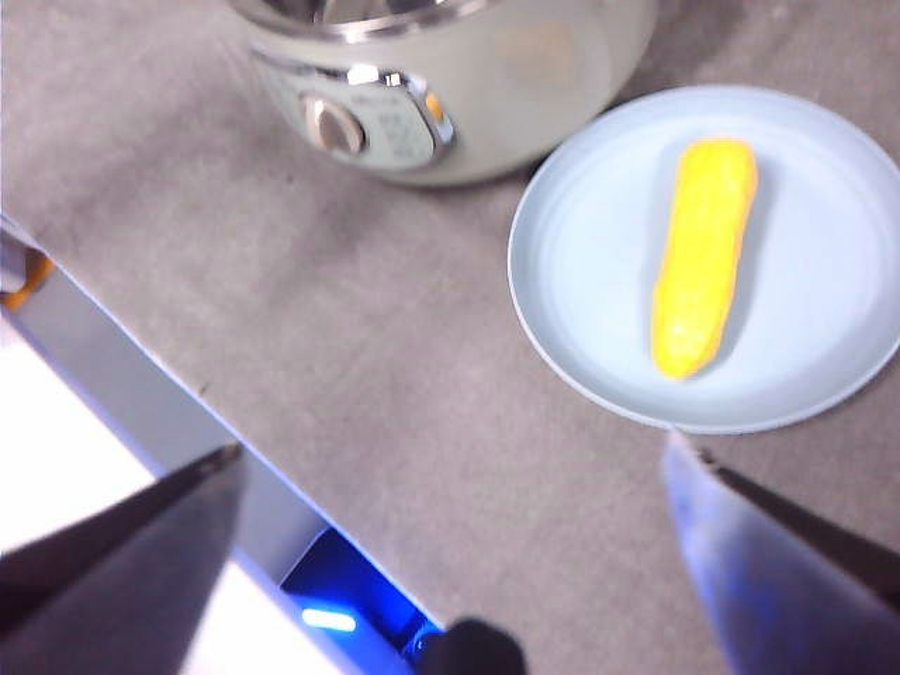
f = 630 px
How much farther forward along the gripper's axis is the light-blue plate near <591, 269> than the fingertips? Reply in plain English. Looking down the gripper's axis, the fingertips are behind the light-blue plate near <591, 269> by 23.3 cm.
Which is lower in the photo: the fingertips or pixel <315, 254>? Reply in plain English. The fingertips are lower in the photo.
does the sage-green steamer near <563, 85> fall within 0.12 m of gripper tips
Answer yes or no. No.
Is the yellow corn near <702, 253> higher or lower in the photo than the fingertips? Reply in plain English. In the photo, the yellow corn near <702, 253> appears higher than the fingertips.
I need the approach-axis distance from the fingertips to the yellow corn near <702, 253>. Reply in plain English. To be level with the yellow corn near <702, 253>, the gripper must still advance 19.2 cm.
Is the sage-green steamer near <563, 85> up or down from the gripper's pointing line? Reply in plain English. To aim directly at the sage-green steamer near <563, 85>, the end effector must shift, in its own frame, up.
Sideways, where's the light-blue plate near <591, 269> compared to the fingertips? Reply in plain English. Centering the tool tip on the light-blue plate near <591, 269> calls for a sideways translation of 7.4 cm to the right.
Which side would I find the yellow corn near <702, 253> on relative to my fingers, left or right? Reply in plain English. To grasp the yellow corn near <702, 253>, the jaws have to slide right.
